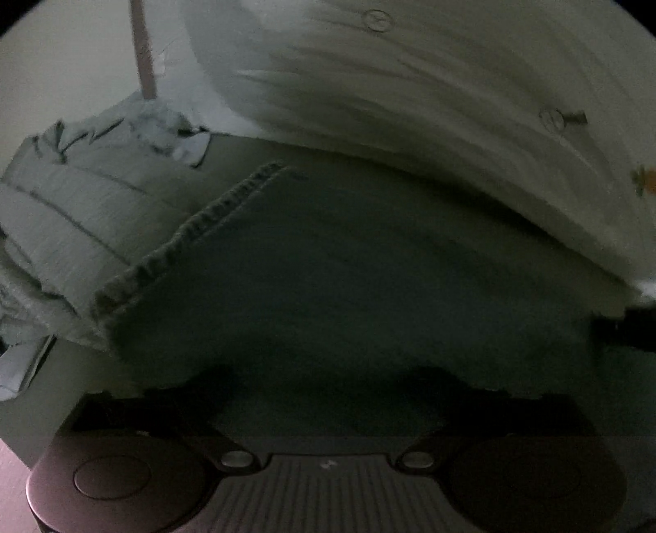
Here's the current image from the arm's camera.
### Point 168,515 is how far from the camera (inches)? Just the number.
1.4

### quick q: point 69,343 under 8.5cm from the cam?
No.

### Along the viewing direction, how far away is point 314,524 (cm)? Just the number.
4.1

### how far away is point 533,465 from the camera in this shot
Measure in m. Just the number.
0.047

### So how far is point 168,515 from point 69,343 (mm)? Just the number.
165

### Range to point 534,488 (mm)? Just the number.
39

